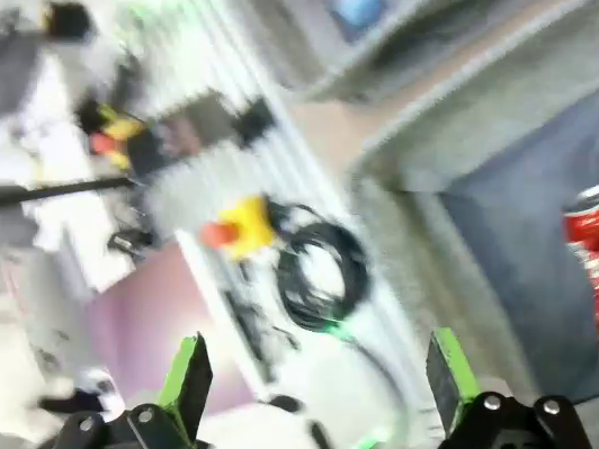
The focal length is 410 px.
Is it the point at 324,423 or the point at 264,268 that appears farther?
the point at 264,268

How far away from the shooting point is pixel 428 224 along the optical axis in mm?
297

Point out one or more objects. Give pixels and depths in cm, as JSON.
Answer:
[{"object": "basket", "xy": [476, 138], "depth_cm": 26.1}]

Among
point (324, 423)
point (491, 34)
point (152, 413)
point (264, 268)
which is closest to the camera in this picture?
point (152, 413)

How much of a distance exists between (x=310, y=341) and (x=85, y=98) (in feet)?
2.517

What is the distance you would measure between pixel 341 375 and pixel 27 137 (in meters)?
1.027

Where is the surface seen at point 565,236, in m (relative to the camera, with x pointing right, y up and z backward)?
(0.183, -0.008, -0.239)

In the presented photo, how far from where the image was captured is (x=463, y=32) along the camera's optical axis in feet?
0.851

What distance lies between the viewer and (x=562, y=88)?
215 millimetres

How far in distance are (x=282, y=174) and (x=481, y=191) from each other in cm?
35.5

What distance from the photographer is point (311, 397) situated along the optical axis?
0.458 meters

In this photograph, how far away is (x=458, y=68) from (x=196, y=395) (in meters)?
0.281

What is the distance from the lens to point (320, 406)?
450 mm

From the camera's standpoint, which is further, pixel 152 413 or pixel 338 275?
pixel 338 275

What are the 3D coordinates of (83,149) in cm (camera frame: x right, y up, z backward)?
(-46.4, 16.4, -78.3)

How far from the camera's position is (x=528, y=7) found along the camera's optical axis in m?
0.231

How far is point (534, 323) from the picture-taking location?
10.34 inches

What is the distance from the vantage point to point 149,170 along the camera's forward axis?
53.2 cm
